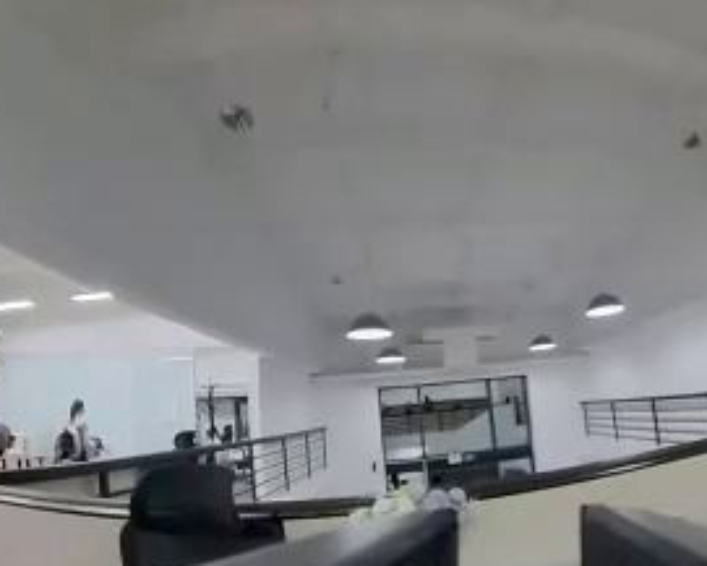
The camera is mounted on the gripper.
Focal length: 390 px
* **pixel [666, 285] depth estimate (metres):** 3.9
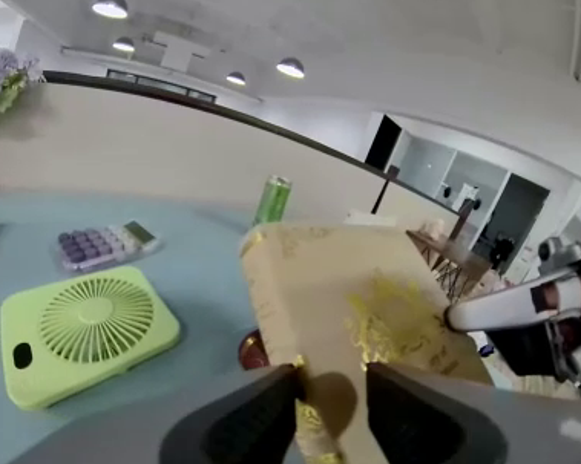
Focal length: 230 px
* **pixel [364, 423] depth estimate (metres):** 0.1
